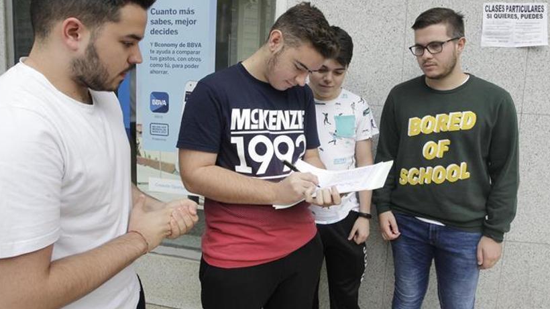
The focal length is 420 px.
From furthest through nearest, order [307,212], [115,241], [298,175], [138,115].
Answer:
[138,115]
[307,212]
[298,175]
[115,241]

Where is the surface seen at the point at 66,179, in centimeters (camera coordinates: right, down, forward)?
(-53, 6, 108)

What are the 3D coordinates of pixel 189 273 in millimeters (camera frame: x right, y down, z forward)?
(-698, 974, 3454)

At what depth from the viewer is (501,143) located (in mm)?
2234

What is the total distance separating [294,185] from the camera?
171 cm

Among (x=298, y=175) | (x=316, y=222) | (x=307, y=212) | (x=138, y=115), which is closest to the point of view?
(x=298, y=175)

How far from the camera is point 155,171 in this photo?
355 cm

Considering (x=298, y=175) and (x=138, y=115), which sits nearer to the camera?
(x=298, y=175)

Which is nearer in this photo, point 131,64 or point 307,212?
point 131,64

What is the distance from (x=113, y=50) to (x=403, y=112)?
1.74 m

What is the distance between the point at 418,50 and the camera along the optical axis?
2342 millimetres

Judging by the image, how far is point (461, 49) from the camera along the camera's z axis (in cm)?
234

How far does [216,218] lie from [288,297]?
51 centimetres

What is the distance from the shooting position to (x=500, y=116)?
2.22 metres

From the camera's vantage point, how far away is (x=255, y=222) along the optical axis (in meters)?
1.83

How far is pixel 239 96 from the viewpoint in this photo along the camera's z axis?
5.97 feet

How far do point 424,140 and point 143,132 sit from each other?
2.25m

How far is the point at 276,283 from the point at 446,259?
108 centimetres

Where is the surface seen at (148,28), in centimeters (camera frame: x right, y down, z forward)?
(-101, -101, 339)

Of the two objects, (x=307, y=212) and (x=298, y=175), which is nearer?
(x=298, y=175)

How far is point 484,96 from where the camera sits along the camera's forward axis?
226 cm

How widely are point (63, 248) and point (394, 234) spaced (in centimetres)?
189

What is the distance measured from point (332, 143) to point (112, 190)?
5.10 ft
